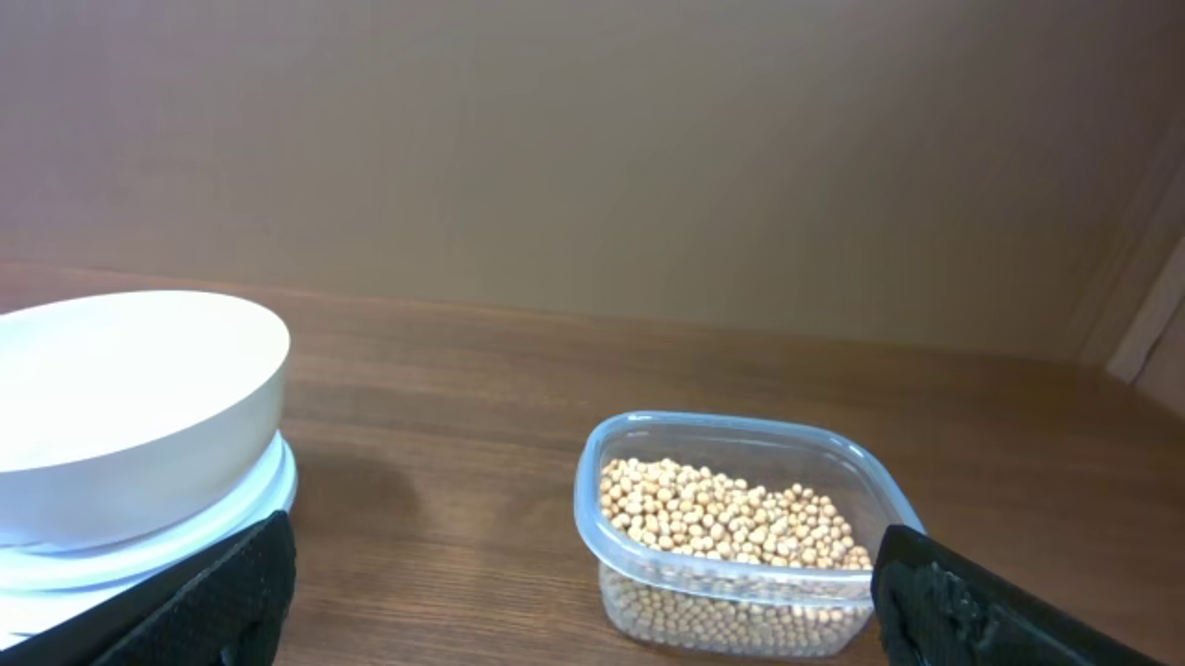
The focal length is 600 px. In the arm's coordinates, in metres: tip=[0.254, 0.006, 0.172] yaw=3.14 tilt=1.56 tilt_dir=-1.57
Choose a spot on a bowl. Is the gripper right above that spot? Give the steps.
Bowl: at (141, 370)
Spot straight below the gripper: below the image
Gap right in the image ≈ -0.259 m
Gap up in the image ≈ 0.240 m
Image right, in the arm's axes = (cos(yaw), sin(yaw)) = (cos(3.14), sin(3.14)) = (-1.000, 0.002)
Image up, in the arm's axes = (-sin(yaw), cos(yaw)) = (-0.002, -1.000)
Move = gap right × image right + gap up × image up = -0.259 × (-1.000, 0.002) + 0.240 × (-0.002, -1.000) = (0.259, -0.241) m
Goal = tip + move = (0.254, 0.006) + (0.259, -0.241) = (0.513, -0.235) m
Distance to move = √(0.259² + (-0.241)²) = 0.354 m
Lined up (within 0.02 m)? 0.354 ≥ 0.02, so no
